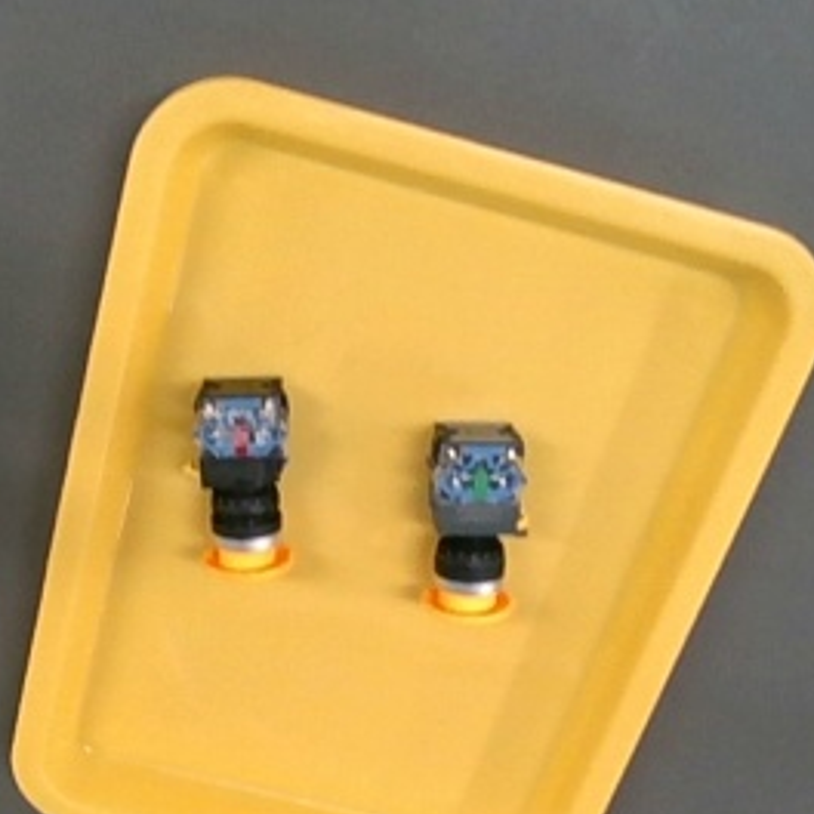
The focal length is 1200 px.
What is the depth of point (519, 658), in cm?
53.4
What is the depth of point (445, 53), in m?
0.431
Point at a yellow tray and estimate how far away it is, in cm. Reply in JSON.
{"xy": [306, 723], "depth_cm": 55.4}
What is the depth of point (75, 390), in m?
0.491
